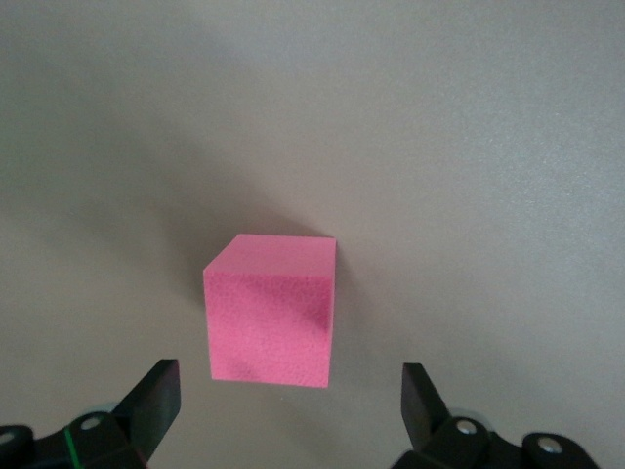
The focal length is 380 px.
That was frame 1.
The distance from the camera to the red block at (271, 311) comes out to 0.169 metres.
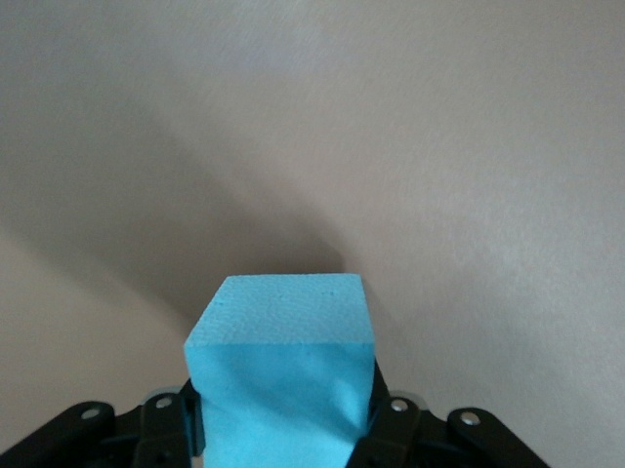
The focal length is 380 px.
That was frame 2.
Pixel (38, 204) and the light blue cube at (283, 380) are 0.149 metres apart.
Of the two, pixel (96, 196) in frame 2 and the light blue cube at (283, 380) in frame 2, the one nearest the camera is the light blue cube at (283, 380) in frame 2.
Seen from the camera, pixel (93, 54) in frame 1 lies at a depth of 0.201 metres.
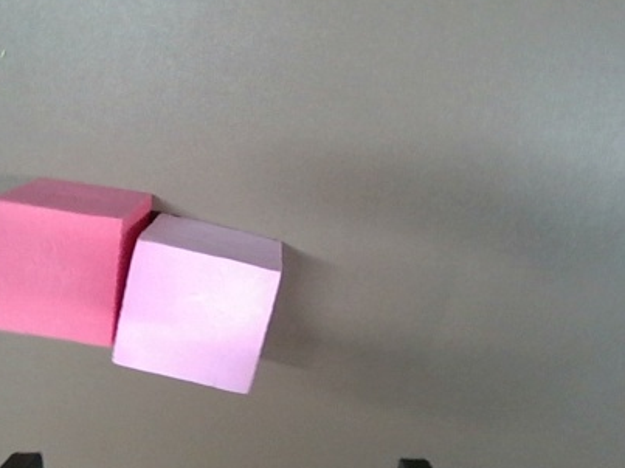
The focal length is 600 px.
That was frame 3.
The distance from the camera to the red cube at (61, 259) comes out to 0.251 metres.
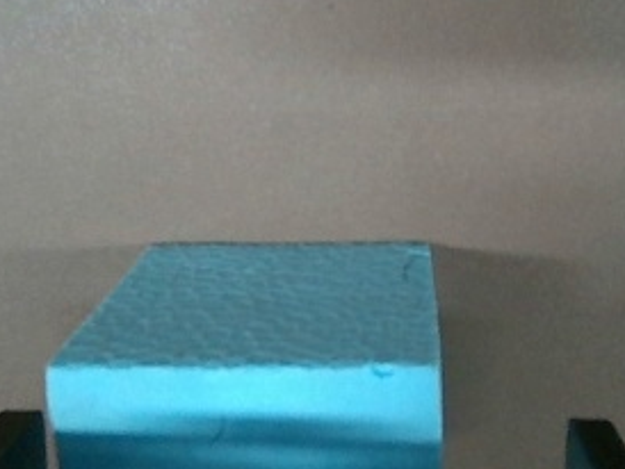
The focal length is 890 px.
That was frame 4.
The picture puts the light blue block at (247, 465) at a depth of 0.138 metres.
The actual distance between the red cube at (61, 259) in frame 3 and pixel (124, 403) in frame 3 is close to 0.117 metres.
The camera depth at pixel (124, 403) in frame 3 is 0.330 metres.
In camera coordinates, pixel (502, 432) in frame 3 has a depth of 0.340 metres.
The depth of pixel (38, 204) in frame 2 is 0.178 metres.
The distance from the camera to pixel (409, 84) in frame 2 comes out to 0.156 metres.
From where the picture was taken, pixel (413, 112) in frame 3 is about 0.300 metres away.
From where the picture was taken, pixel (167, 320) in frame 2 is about 0.192 metres away.
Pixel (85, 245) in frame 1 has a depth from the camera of 0.237 metres.
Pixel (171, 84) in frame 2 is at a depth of 0.161 metres.
